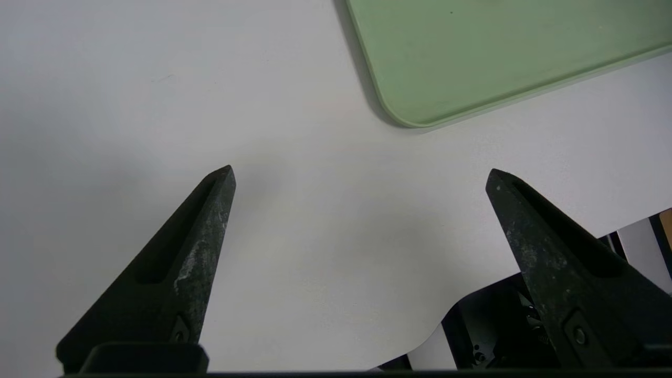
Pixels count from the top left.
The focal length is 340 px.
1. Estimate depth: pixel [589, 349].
7.7 centimetres.
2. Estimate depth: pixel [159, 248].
8.6 centimetres.
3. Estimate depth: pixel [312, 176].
26.1 centimetres.
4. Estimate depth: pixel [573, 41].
30.2 centimetres.
